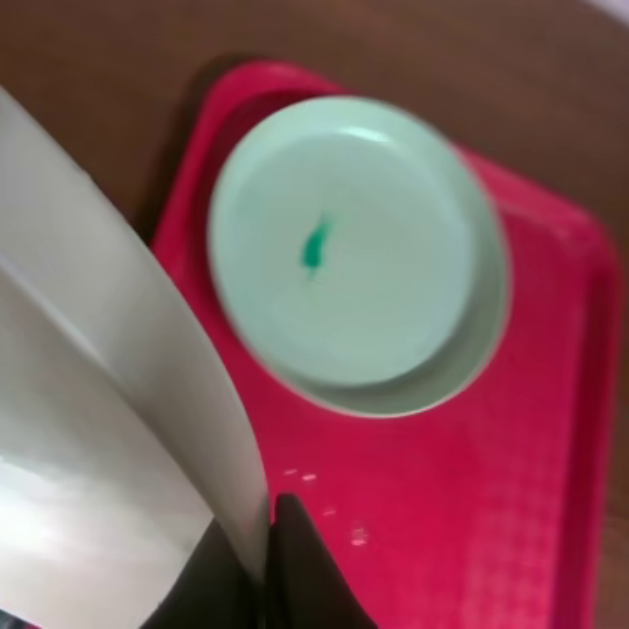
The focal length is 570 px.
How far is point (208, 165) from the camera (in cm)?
32.1
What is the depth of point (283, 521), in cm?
8.0
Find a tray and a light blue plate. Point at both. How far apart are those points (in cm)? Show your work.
Tray: at (449, 495), depth ≈ 32.6 cm
Light blue plate: at (357, 247), depth ≈ 34.2 cm
Difference in the image plane ≈ 15.3 cm
Depth difference = 34.2 - 32.6 = 1.6 cm
Total distance = √(difference in the image plane² + depth difference²) = √(15.3² + 1.6²) = 15.4 cm
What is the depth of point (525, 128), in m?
0.418
